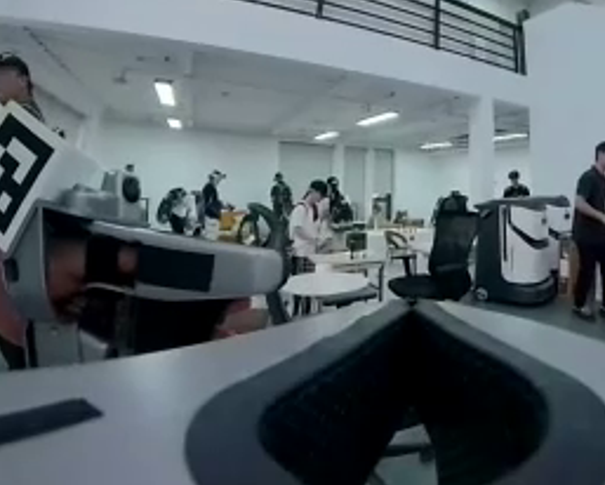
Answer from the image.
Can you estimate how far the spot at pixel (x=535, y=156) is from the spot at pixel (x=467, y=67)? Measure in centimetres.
149.6
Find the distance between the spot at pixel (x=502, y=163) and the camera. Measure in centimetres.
631.3
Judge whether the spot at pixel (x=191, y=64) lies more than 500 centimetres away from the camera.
No
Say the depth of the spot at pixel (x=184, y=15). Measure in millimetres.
2688
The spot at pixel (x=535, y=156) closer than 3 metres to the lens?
No
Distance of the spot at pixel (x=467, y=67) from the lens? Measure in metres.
3.445
